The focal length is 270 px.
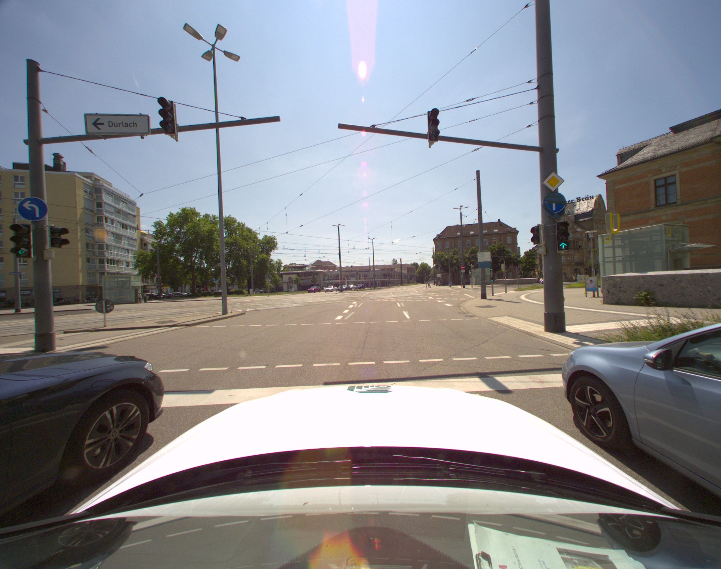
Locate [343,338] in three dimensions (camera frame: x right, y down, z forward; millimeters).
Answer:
(-642, 1594, 7858)

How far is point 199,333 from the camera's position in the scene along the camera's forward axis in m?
9.12

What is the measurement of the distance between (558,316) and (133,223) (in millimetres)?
81695

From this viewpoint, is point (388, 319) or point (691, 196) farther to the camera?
point (691, 196)

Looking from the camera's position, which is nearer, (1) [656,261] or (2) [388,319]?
(2) [388,319]

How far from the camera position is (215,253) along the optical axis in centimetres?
5917

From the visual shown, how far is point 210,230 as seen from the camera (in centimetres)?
5654

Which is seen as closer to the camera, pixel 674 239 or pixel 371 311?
pixel 371 311

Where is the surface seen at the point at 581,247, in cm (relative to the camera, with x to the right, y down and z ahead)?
(6382, -1036, 7961)

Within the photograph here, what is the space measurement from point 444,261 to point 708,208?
57.0m

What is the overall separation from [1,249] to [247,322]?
6528 centimetres

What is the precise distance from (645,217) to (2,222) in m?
87.5

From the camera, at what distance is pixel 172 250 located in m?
56.0

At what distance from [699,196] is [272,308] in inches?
1324

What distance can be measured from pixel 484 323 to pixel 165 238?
70.1 meters

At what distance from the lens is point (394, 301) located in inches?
895

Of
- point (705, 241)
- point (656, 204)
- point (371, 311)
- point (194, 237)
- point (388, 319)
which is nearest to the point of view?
point (388, 319)

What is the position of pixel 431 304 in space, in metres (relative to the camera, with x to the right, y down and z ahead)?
(4.56, 1.49, 18.75)

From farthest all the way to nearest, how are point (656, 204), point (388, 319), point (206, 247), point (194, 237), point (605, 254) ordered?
1. point (206, 247)
2. point (194, 237)
3. point (656, 204)
4. point (605, 254)
5. point (388, 319)

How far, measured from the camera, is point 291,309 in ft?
59.1

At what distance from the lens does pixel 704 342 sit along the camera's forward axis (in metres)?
1.84

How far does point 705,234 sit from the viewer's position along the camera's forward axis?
20867 millimetres

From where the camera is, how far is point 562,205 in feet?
25.4
